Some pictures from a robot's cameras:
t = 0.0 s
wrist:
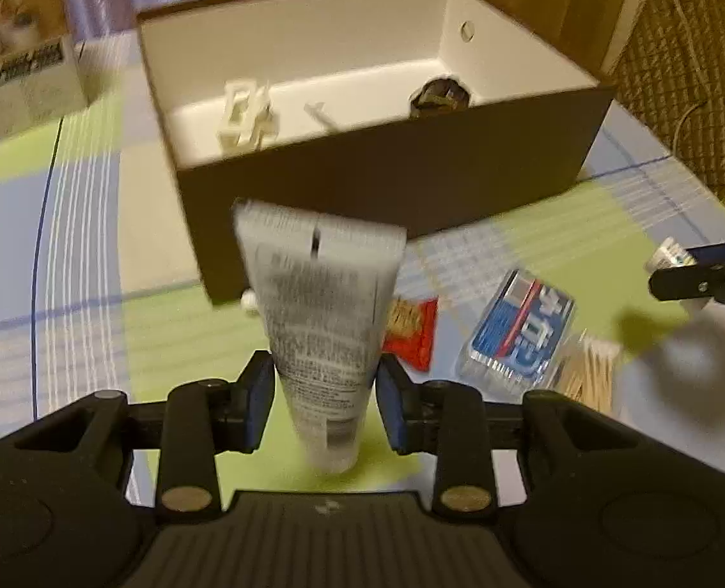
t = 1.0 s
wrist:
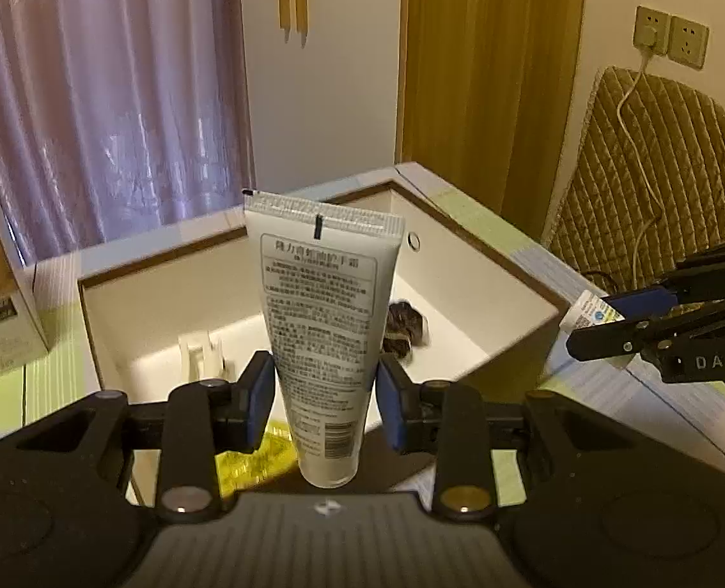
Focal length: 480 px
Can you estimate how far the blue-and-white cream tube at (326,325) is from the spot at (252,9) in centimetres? 128.9
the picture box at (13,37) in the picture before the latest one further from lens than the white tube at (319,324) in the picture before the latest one yes
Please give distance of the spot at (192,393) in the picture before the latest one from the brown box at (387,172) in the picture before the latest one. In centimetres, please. 21.3
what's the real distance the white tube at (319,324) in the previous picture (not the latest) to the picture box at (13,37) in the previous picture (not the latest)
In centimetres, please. 44.5
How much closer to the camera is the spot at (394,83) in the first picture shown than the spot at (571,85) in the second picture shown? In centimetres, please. 46.6
